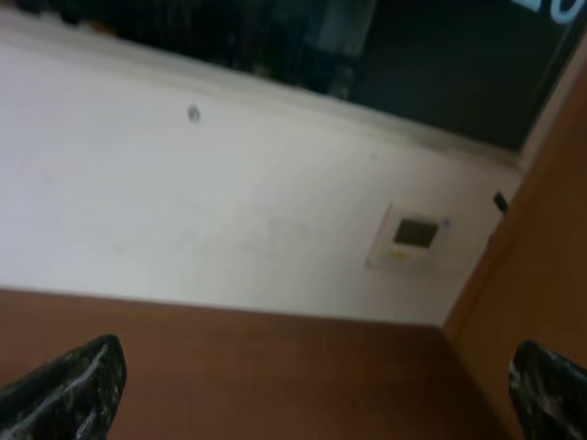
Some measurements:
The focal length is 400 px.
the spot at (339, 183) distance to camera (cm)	64.3
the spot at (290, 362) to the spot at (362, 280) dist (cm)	20.5
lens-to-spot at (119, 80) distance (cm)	51.9
